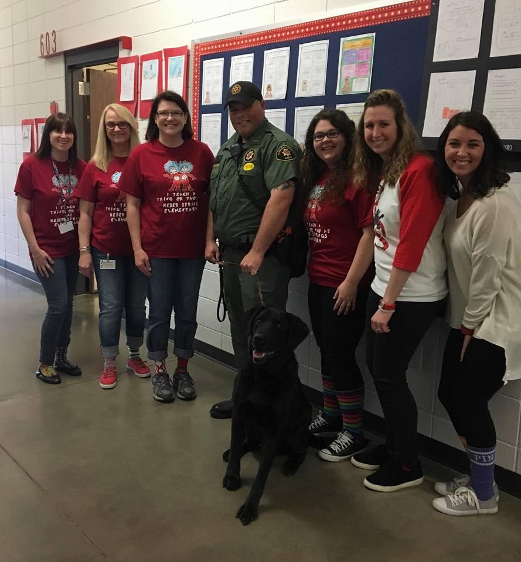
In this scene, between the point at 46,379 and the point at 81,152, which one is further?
the point at 81,152

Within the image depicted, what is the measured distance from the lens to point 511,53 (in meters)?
1.86

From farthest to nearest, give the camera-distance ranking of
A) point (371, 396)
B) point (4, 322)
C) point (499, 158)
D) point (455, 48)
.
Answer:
point (4, 322)
point (371, 396)
point (455, 48)
point (499, 158)

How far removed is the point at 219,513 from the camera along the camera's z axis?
6.12ft

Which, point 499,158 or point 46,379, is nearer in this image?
point 499,158

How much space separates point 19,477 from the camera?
6.67ft

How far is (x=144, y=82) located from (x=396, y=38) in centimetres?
194

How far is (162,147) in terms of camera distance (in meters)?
2.59

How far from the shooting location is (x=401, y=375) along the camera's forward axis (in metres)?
1.93

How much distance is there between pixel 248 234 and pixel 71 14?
10.2 feet

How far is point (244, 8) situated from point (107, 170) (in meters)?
1.18

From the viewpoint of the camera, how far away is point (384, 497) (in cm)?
200

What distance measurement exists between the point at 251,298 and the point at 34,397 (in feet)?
4.44

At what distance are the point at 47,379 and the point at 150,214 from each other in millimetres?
1153

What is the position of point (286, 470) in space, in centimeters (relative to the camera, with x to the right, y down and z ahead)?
(11, 80, 215)

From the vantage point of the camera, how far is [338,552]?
66.7 inches

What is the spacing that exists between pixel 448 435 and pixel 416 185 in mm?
1139

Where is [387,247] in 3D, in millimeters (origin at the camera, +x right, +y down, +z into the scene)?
(465, -122, 1882)

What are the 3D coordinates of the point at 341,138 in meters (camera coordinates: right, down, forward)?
(0.33, -0.58, 2.07)

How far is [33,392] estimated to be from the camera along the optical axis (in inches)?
110

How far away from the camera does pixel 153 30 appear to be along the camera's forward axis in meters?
3.41

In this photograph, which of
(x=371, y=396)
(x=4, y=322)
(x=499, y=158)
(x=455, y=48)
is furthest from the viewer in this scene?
(x=4, y=322)

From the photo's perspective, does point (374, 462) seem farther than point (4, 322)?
No
